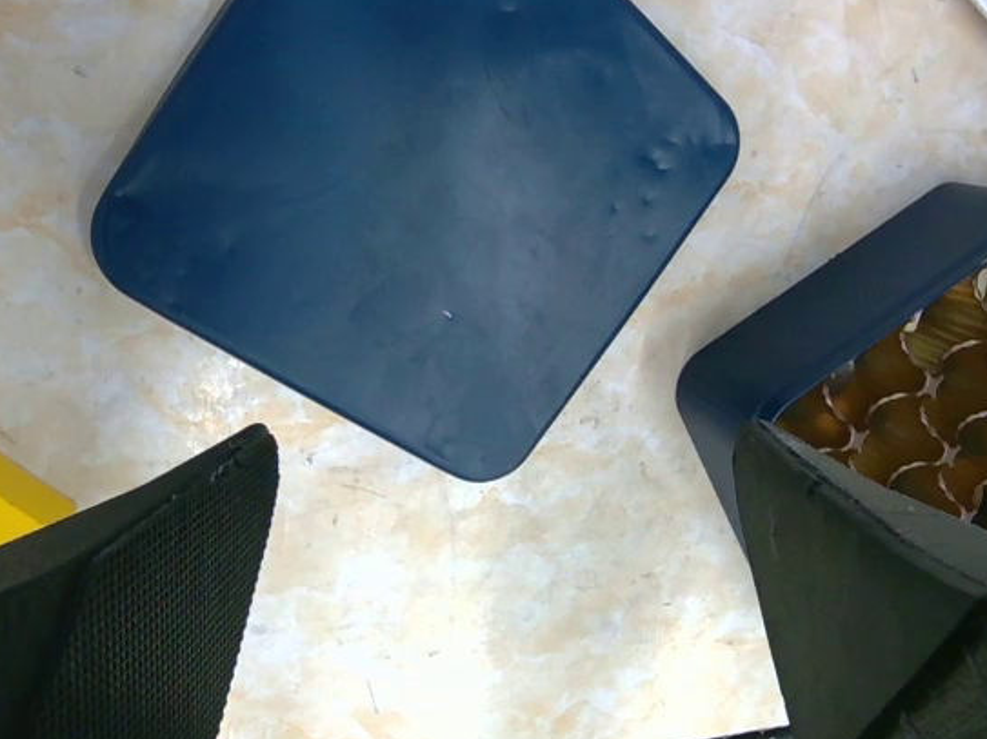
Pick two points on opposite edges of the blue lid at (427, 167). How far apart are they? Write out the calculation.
Real size ≈ 18.4 cm
Endpoints: (217, 20), (631, 310)
Apparent size = √((631 − 217)² + (310 − 20)²) = 505 px
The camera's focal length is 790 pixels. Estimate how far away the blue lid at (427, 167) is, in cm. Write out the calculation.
Depth = focal length × real size ÷ apparent size = 790 × 18.4 ÷ 505 = 28.8 cm
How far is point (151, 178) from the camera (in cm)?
24.7
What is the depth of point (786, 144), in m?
0.337
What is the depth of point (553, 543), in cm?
35.9
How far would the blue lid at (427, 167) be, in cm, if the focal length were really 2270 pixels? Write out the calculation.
Depth = focal length × real size ÷ apparent size = 2270 × 18.4 ÷ 505 = 82.7 cm
